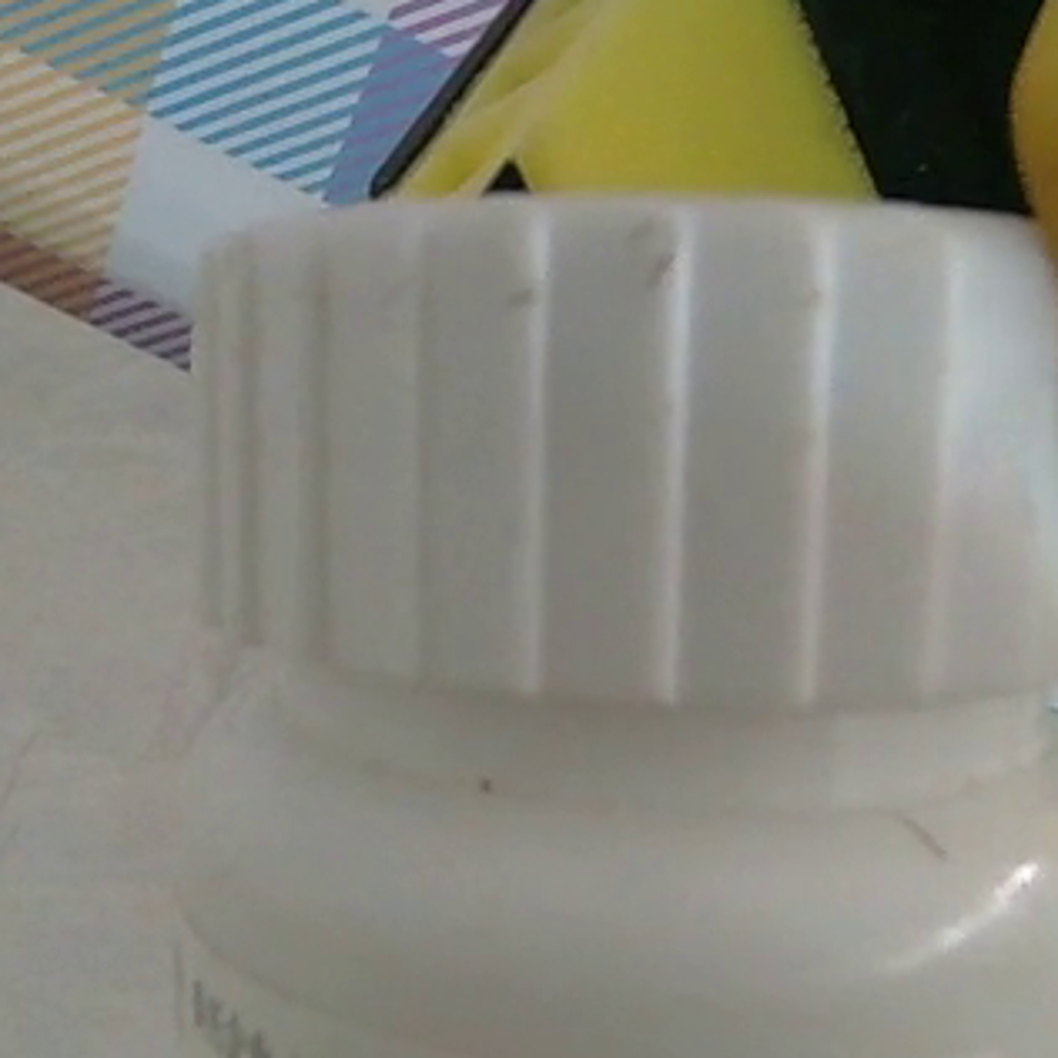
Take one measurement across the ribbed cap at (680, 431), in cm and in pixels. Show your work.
Real size: about 1.5 cm
Edge pixels: (675, 700), (686, 201)
Apparent size = sqrt((686 - 675)^2 + (700 - 201)^2) = 499 px
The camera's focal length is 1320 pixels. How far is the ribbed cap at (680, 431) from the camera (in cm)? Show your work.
Distance from the camera = focal length * real size / apparent size = 1320 * 1.5 / 499 = 4.0 cm
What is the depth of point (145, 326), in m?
0.665
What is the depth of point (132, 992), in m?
0.366
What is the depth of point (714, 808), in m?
0.044
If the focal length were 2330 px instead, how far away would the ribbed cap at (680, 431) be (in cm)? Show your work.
Distance from the camera = focal length * real size / apparent size = 2330 * 1.5 / 499 = 7.0 cm
